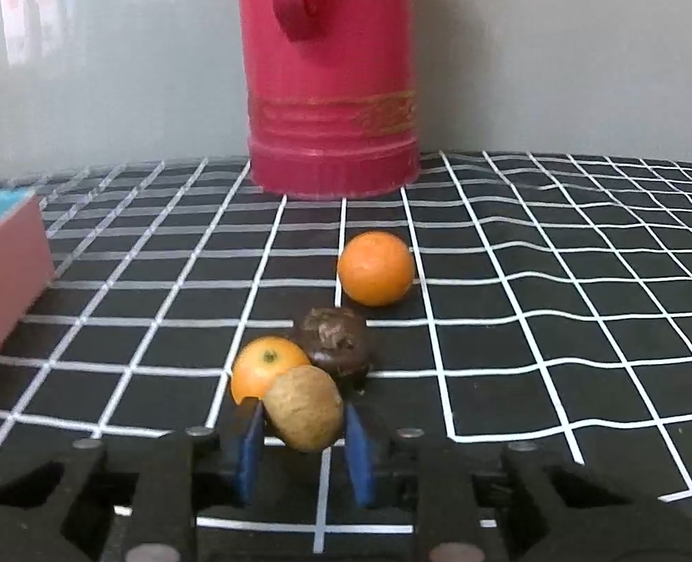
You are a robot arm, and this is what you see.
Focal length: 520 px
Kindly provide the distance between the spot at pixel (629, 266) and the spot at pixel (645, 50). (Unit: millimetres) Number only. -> 321
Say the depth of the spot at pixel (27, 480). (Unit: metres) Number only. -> 0.074
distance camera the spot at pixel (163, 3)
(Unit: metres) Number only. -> 0.435
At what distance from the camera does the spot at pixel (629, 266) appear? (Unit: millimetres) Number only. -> 287
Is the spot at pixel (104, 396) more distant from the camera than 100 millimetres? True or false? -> True.
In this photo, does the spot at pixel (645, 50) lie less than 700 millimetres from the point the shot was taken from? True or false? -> True.
